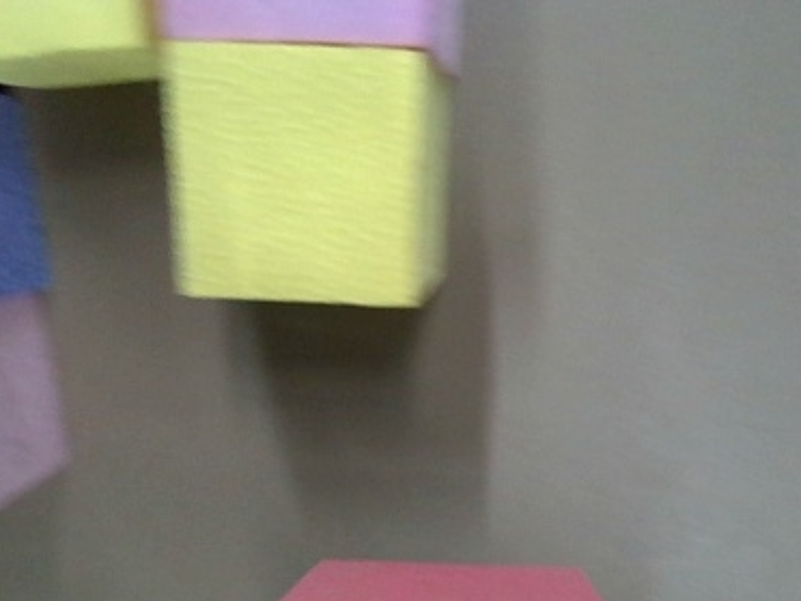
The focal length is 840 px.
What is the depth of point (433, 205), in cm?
23.0
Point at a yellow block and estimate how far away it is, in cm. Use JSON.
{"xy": [308, 154], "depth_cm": 19.5}
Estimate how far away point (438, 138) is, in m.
0.229
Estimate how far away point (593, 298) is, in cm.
26.4
